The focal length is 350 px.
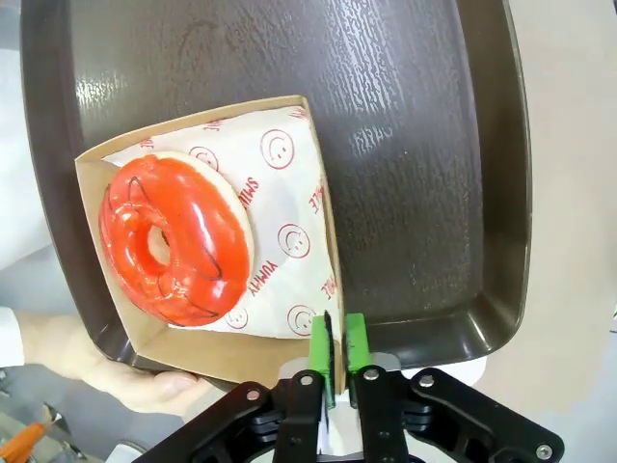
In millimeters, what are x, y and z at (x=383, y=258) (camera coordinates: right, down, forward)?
(43, 13, 198)

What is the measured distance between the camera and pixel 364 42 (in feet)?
0.521

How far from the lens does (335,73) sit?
16.6 cm

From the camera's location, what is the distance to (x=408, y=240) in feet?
0.630

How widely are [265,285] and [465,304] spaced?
0.397 feet

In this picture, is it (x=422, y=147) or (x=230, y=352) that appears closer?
(x=422, y=147)

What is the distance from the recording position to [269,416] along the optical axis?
3.75 inches

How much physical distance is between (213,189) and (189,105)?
6.8 cm

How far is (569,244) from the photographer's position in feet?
1.252

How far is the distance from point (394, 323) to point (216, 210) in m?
0.131

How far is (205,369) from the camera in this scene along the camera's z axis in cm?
18.9

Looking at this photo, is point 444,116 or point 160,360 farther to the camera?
point 160,360

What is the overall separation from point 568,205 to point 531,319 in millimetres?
172

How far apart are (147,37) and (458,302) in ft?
0.814

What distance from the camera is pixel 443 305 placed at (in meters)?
0.201

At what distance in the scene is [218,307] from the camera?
159 mm

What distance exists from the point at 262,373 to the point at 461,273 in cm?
12.8

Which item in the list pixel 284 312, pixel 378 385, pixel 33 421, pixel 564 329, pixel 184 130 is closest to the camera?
pixel 378 385

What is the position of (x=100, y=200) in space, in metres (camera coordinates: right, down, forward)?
(-0.119, -0.021, 0.176)

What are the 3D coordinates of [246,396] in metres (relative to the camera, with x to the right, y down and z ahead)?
(-0.019, 0.049, 0.098)

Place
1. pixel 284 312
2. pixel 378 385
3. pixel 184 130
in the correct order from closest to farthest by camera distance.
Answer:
pixel 378 385 → pixel 184 130 → pixel 284 312

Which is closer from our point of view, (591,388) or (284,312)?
(284,312)

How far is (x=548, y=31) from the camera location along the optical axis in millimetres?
300
